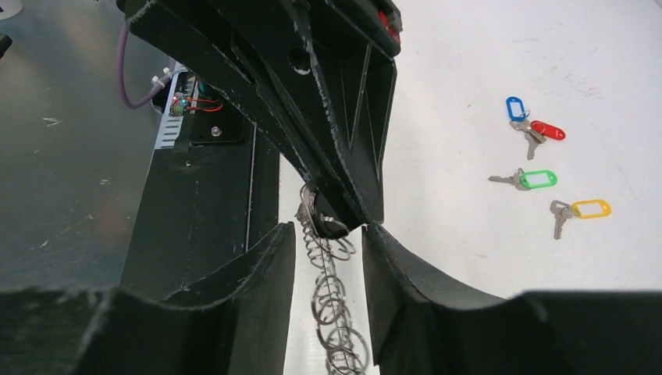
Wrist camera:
Judging by eye, the surface at (x=413, y=349) is 6.1 centimeters from the camera.
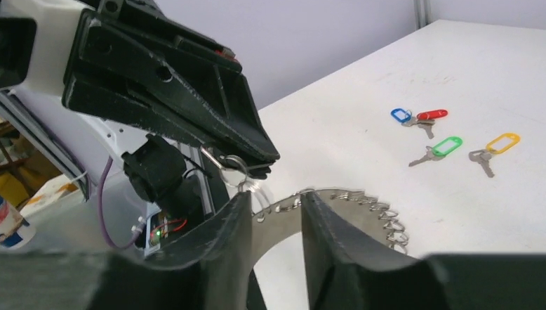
Judging by eye, the surface at (x=535, y=270) is 3.1 centimeters from the camera.
